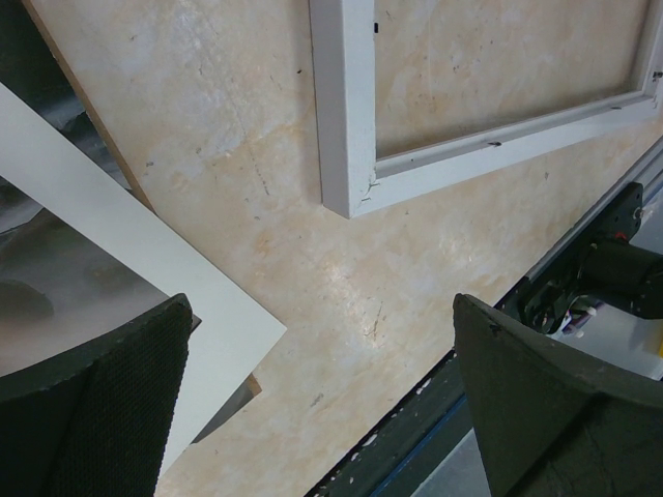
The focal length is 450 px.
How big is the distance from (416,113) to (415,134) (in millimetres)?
13

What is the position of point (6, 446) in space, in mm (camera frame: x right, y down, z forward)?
(-45, 27, 60)

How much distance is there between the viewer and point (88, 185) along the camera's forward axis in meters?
0.177

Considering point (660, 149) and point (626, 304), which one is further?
point (660, 149)

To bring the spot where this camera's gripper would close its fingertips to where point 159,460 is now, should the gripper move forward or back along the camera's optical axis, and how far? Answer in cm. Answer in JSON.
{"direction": "back", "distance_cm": 3.0}

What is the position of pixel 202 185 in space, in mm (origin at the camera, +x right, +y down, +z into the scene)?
(-60, -29, 208)

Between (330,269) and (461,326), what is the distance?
14.2cm

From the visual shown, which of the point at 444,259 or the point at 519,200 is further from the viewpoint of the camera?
the point at 519,200

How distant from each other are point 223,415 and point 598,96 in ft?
1.263

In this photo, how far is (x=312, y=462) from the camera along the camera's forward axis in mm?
336

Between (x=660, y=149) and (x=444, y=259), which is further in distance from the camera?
(x=660, y=149)

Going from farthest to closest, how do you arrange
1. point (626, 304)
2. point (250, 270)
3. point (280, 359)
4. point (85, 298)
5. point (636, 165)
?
1. point (636, 165)
2. point (626, 304)
3. point (280, 359)
4. point (250, 270)
5. point (85, 298)

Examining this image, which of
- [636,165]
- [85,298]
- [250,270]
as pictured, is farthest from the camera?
[636,165]

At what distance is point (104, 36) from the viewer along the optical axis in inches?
6.48

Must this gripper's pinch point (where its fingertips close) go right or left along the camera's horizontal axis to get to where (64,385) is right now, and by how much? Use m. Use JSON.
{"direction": "left", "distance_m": 0.043}

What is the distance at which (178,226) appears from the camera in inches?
8.20

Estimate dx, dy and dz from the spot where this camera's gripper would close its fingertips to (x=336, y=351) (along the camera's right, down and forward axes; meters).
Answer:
(0.006, 0.051, 0.156)

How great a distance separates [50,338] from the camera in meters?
0.190

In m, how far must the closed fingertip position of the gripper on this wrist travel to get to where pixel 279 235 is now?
0.101

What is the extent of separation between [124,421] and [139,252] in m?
0.116

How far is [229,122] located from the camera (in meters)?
0.205

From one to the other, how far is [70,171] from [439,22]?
0.208 metres

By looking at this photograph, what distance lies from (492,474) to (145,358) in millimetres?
93

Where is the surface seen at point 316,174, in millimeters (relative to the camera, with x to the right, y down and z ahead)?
(-8, -40, 243)

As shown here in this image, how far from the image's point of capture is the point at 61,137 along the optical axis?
0.544 ft

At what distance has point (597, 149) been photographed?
0.412 meters

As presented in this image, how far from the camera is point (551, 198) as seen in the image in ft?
1.301
